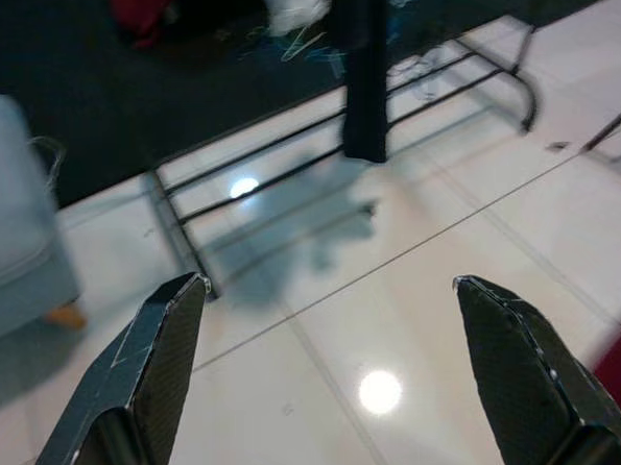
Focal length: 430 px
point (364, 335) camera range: 86.9 centimeters.
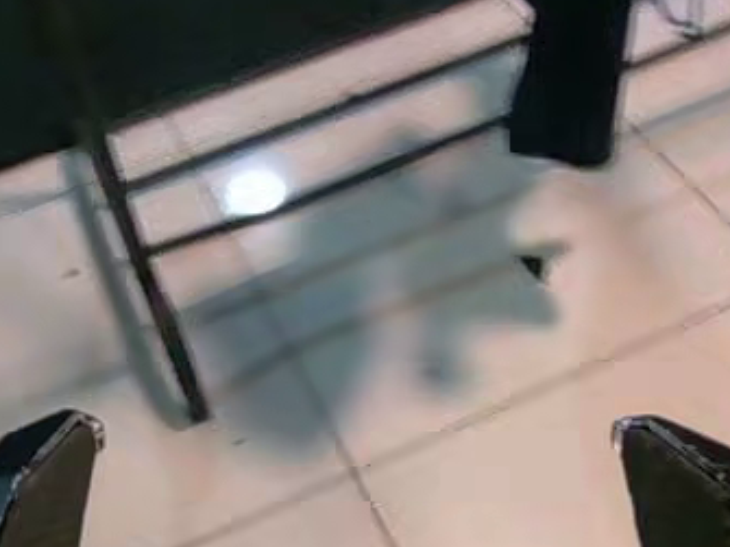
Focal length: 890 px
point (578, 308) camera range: 101.4 centimeters.
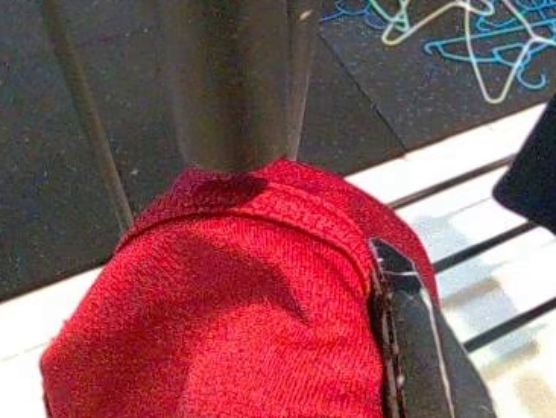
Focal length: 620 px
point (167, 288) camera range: 8.8 centimeters.
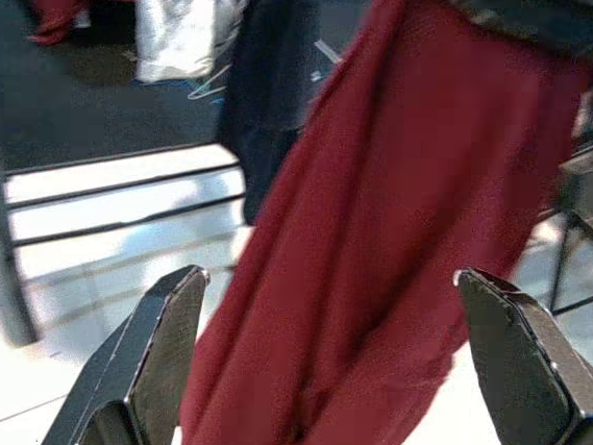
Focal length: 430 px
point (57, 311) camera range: 87.6 centimeters.
